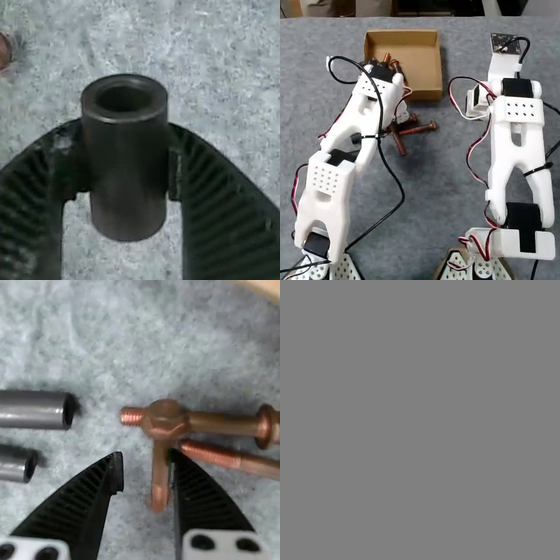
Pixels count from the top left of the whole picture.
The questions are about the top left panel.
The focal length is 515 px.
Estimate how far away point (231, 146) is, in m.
0.22
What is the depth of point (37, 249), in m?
0.09
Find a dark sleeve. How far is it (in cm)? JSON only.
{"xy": [124, 144], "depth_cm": 11.6}
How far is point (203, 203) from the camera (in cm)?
10.5
